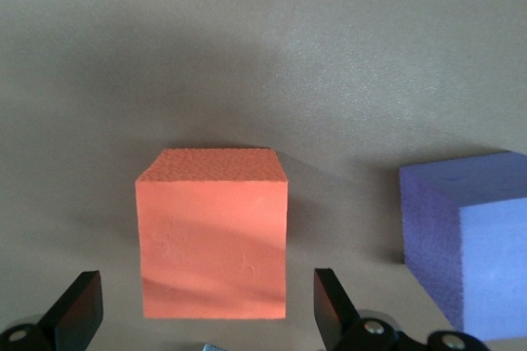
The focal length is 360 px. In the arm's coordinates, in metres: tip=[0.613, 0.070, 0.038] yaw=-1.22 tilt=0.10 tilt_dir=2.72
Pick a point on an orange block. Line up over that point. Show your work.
Orange block: at (212, 238)
Going straight down, the gripper lands at: (208, 276)
Offset right in the image ≈ 0.005 m
Offset up in the image ≈ 0.030 m
Image right, in the arm's axes = (cos(yaw), sin(yaw)) = (cos(-1.22), sin(-1.22)) = (0.344, -0.939)
Image up, in the arm's axes = (-sin(yaw), cos(yaw)) = (0.939, 0.344)
Move = offset right × image right + offset up × image up = 0.005 × (0.344, -0.939) + 0.030 × (0.939, 0.344) = (0.030, 0.006) m
Goal = tip + move = (0.613, 0.070) + (0.030, 0.006) = (0.643, 0.076) m
Length of the move = √(0.030² + 0.006²) = 0.031 m
Lined up before moving (within 0.02 m)? 0.031 ≥ 0.02, so no
